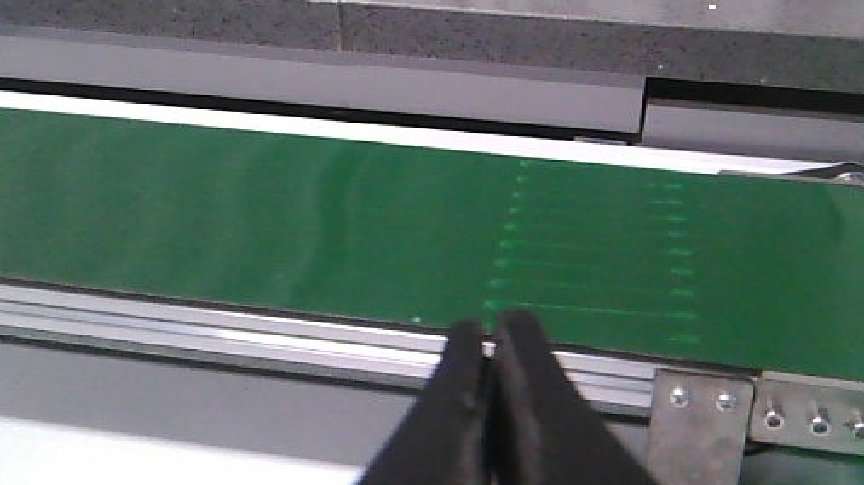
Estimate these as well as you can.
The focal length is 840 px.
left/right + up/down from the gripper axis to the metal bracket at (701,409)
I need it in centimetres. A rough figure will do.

Right by 7 cm / down by 12 cm

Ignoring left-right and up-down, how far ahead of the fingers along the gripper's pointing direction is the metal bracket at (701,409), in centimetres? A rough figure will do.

15 cm

